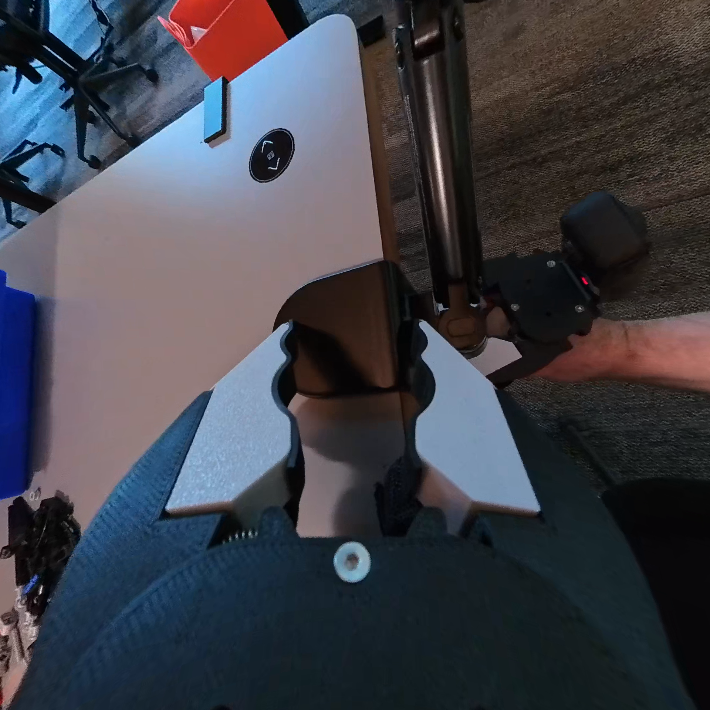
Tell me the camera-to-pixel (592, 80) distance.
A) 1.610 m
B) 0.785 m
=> B)
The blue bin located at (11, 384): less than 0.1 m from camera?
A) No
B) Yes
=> A)
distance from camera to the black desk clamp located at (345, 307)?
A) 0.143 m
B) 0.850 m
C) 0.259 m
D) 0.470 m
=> A)
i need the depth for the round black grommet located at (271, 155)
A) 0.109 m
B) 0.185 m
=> B)
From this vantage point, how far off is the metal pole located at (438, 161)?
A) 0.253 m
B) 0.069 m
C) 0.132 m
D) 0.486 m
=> C)
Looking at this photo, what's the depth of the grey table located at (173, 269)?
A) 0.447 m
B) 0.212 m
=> B)
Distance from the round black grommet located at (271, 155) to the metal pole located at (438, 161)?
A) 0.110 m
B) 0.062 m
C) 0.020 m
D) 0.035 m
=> A)
